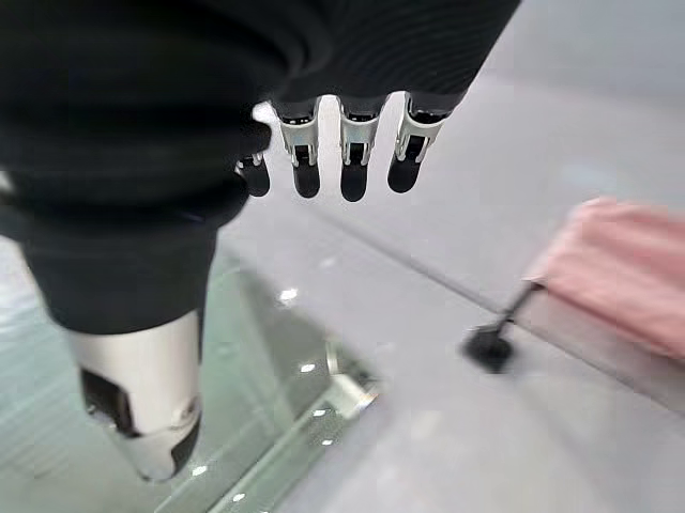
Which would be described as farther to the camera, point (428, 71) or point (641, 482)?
point (641, 482)

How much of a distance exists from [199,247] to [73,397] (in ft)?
2.105

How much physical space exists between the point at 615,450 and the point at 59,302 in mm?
565

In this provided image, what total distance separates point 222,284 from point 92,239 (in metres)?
0.646

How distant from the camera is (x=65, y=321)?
0.198 feet

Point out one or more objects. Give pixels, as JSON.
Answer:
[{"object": "pink towel", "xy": [632, 273]}]

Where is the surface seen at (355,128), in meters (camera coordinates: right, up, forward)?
(0.012, 0.058, 0.136)

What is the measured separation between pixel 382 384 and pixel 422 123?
17.07 inches

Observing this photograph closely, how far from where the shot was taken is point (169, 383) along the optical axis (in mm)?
76

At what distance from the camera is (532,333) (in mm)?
526

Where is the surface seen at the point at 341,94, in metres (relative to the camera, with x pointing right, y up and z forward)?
(0.004, 0.046, 0.088)

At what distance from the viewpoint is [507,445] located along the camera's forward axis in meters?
0.422

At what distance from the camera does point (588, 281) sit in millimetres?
518

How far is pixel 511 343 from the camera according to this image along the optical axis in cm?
51.8

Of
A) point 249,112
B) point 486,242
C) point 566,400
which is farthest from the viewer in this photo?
point 486,242

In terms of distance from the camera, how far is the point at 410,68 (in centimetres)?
7.8

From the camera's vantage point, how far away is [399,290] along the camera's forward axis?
0.614 metres

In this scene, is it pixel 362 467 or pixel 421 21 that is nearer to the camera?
pixel 421 21
